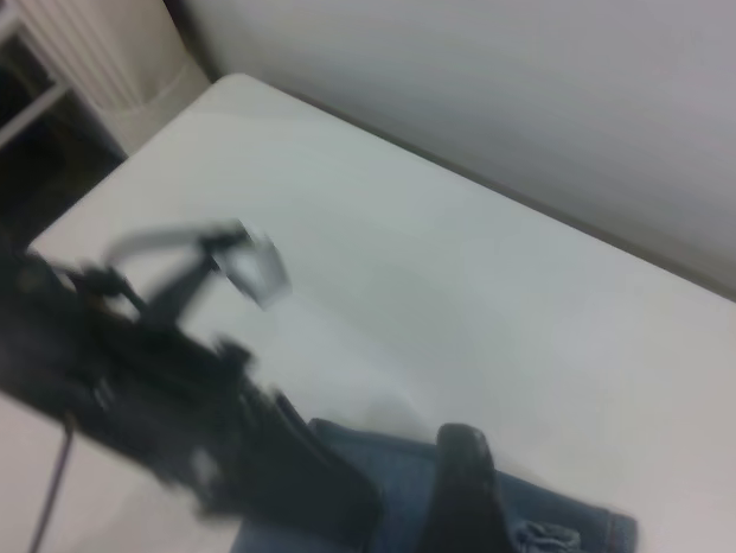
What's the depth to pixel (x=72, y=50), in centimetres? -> 92.4 cm
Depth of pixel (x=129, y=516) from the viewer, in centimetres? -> 57.1 cm
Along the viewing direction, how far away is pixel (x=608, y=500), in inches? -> 18.8 in
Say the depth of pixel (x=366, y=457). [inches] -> 21.0 in
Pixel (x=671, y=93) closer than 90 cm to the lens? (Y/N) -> Y
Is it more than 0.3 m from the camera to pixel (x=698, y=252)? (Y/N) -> Y
